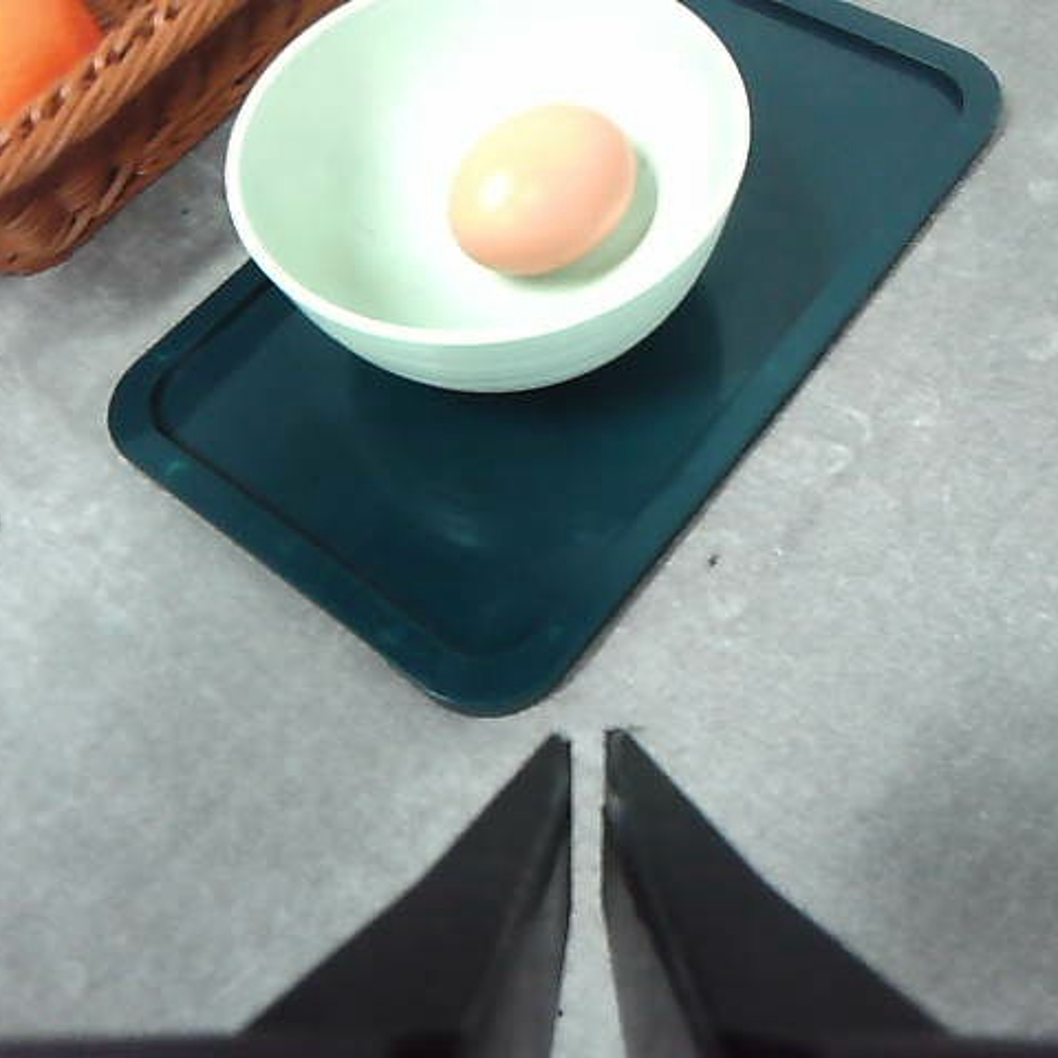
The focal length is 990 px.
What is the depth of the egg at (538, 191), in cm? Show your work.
True size ≈ 5.4 cm
Edge pixels: (474, 257), (609, 121)
Apparent size = sqrt((609 - 474)^2 + (257 - 121)^2) = 192 px
Depth = focal length * true size / apparent size = 990 * 5.4 / 192 = 27.8 cm
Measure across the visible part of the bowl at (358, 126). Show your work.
True size ≈ 12.5 cm
Edge pixels: (228, 196), (735, 196)
Apparent size = 735 - 228 = 507 px
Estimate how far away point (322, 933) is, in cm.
23.4
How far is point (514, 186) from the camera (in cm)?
27.5
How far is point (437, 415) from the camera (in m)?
0.292
